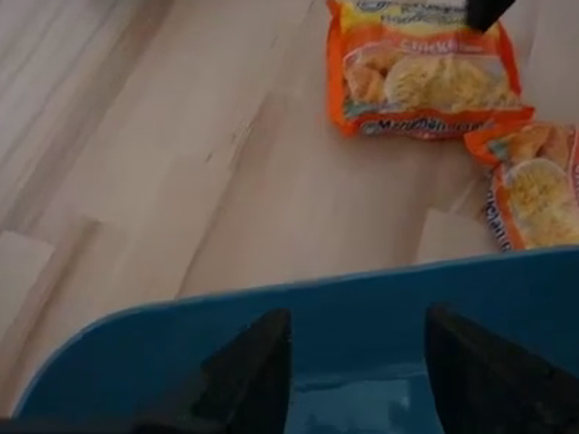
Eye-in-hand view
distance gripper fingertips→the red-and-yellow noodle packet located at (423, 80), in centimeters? 26.7 cm
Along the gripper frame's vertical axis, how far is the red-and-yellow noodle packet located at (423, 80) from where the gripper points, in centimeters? up by 5.2 cm
